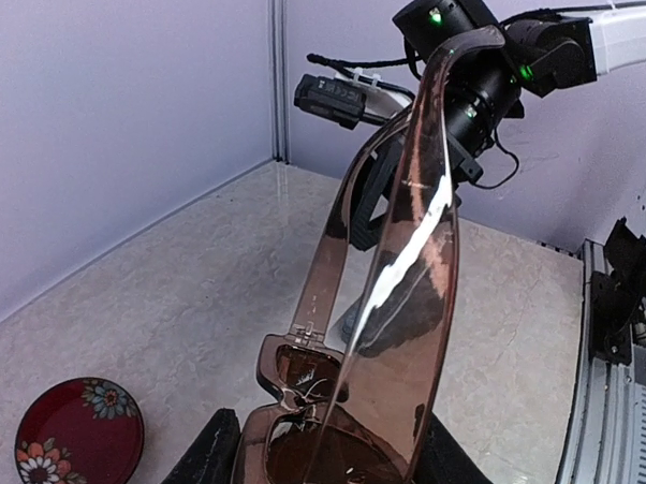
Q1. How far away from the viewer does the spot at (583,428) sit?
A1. Around 12.7 inches.

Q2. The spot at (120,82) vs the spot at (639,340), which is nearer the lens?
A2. The spot at (639,340).

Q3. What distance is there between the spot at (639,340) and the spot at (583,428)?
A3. Around 8.1 inches.

